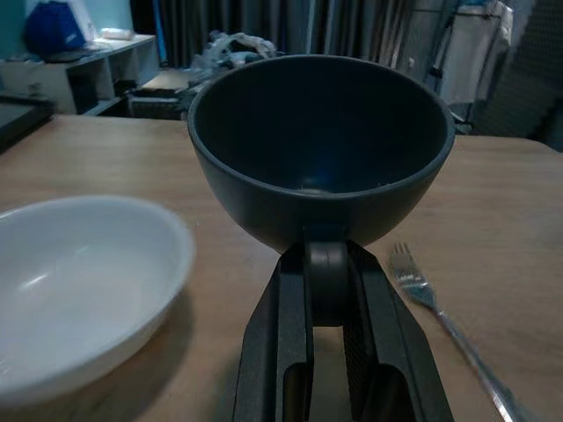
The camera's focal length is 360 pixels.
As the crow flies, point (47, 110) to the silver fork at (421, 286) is fifty-seven centimetres.
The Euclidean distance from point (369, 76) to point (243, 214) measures eight centimetres.
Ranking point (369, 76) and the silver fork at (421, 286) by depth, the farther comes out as the silver fork at (421, 286).
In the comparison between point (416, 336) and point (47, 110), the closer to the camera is point (416, 336).
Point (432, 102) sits thirteen centimetres from the camera.
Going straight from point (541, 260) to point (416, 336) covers thirty centimetres.
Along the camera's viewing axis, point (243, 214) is eleven centimetres out.
